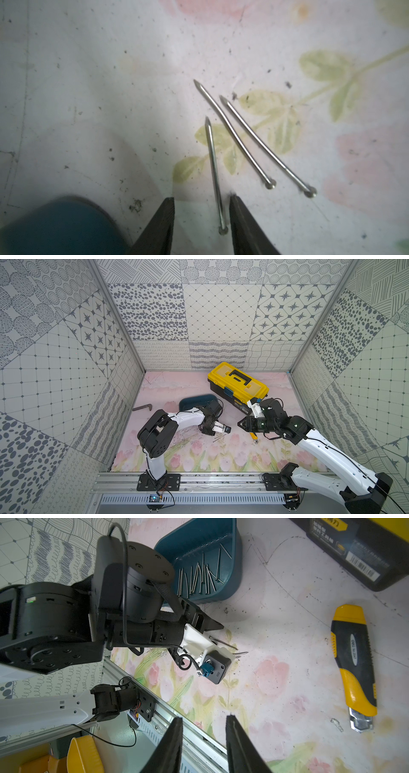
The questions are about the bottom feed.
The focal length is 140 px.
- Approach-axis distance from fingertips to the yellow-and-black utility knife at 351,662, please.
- 9.5 cm
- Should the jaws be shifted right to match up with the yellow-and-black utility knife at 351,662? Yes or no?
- yes
